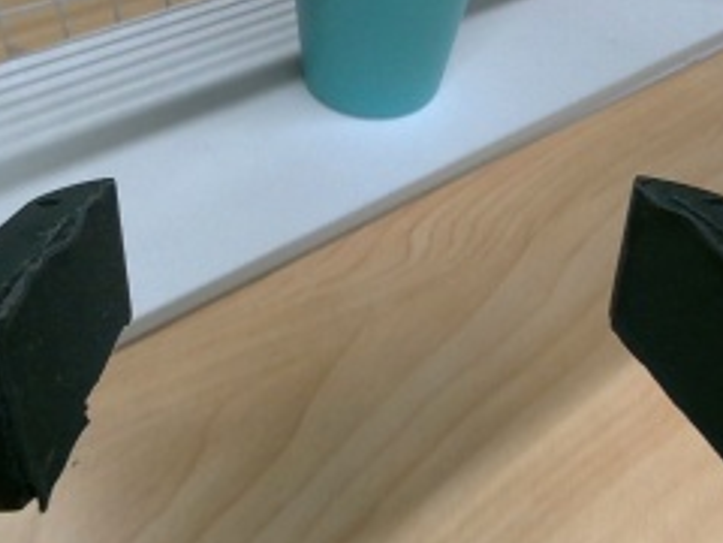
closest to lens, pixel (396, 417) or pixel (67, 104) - pixel (396, 417)
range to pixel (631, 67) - 311 mm
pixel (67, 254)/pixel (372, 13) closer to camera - pixel (67, 254)
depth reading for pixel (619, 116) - 304 mm
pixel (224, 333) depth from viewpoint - 217 mm
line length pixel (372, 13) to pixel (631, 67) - 149 mm
